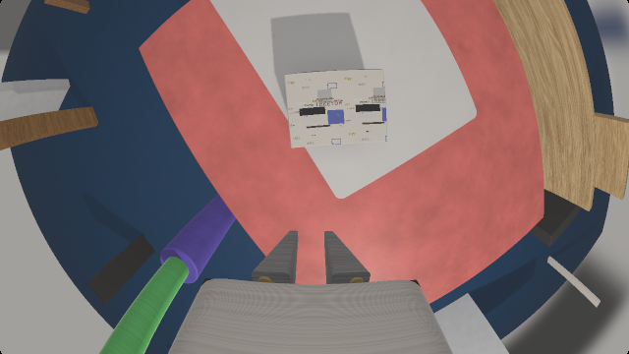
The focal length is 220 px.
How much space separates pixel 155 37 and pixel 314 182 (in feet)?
1.190

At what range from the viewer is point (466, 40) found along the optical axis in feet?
0.852

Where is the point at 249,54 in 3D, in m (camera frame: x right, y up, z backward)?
(-0.091, 0.171, -0.272)

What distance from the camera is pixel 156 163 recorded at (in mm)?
1253

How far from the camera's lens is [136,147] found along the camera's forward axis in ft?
3.993

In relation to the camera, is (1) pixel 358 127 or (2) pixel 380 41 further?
(2) pixel 380 41

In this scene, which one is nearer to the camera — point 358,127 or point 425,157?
point 358,127

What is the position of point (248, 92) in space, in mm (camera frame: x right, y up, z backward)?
(-93, 118, -289)

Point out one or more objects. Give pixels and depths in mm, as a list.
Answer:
- box (336, 107): 223 mm

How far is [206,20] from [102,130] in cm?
175.9

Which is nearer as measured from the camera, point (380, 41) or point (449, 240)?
point (380, 41)

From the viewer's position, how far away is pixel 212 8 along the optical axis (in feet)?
0.811

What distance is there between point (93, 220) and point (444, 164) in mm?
2650

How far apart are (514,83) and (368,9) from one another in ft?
1.008

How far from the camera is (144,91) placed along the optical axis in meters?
1.110

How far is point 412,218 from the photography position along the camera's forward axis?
1.138ft

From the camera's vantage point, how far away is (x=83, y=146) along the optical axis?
3.911ft

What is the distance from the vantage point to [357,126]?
229mm
